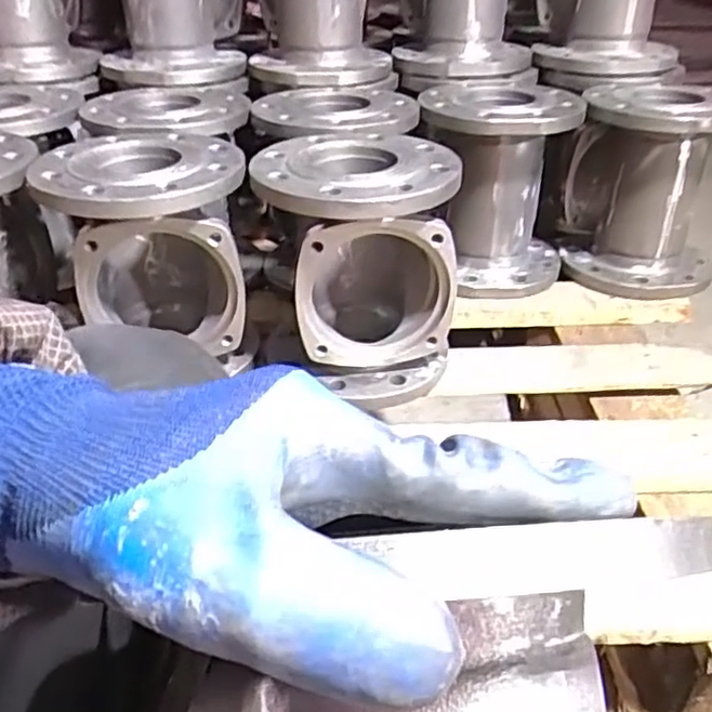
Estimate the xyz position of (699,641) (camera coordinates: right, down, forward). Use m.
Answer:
(0.242, 0.201, 0.506)

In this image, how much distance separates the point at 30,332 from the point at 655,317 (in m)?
0.80

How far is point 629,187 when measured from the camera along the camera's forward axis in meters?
0.87

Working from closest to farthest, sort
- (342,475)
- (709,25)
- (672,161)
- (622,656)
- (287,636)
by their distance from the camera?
1. (287,636)
2. (342,475)
3. (622,656)
4. (672,161)
5. (709,25)

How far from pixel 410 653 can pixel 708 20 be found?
2503 mm

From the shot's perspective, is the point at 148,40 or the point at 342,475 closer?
the point at 342,475

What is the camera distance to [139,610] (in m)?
0.15

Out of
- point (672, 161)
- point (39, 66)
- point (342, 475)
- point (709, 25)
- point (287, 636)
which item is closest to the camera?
point (287, 636)

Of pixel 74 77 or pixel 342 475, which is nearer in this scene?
pixel 342 475

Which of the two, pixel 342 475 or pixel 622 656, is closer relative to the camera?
pixel 342 475

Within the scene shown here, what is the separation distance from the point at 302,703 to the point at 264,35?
106.9 cm

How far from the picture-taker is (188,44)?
37.29 inches

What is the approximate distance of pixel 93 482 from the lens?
0.17 meters

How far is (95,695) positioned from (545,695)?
0.539ft

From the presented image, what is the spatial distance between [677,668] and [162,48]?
0.88 metres

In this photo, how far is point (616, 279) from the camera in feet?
2.92

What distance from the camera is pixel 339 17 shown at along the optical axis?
2.859ft

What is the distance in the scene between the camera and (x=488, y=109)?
784 millimetres

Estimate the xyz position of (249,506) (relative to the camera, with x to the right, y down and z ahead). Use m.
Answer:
(-0.024, 0.033, 0.159)

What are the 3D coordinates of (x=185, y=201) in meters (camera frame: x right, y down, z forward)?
(-0.146, -0.132, 0.612)

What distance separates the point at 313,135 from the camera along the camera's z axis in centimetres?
73.3

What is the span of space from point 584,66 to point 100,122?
0.58 metres

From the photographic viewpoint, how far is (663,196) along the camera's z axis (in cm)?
84.3
